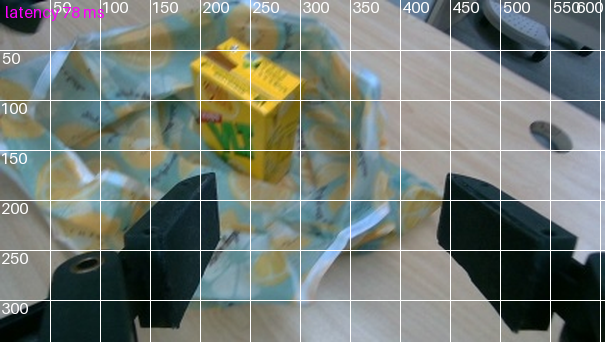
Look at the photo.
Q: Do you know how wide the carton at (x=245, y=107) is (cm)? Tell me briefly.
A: 7.9 cm, roughly.
